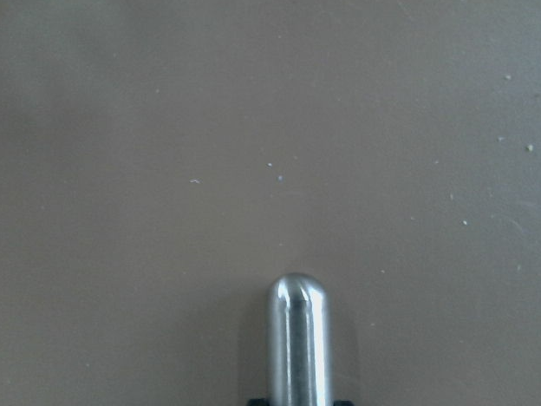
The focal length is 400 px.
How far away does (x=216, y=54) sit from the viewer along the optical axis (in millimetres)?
173

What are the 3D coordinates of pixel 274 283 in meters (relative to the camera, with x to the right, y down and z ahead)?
(0.002, 0.033, 0.163)

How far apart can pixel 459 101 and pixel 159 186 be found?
13.0cm

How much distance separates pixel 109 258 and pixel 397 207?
121 millimetres

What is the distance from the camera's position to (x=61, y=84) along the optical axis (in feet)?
0.570

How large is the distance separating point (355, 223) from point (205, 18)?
109 mm

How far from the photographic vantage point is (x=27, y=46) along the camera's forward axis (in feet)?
0.576

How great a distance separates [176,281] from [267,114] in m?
0.079

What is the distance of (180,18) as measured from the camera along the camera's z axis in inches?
6.89

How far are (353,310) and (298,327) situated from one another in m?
0.026

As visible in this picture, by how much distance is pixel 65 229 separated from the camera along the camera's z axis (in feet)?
0.552

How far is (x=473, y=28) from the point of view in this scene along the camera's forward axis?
0.172m

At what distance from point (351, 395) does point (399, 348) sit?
0.087 ft

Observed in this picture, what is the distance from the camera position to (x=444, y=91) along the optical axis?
0.557ft

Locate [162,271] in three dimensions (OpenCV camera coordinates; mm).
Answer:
(-44, 28, 166)

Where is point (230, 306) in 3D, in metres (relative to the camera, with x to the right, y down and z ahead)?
(-0.016, 0.042, 0.164)

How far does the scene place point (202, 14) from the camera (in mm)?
175

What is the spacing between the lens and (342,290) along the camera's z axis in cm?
16.4
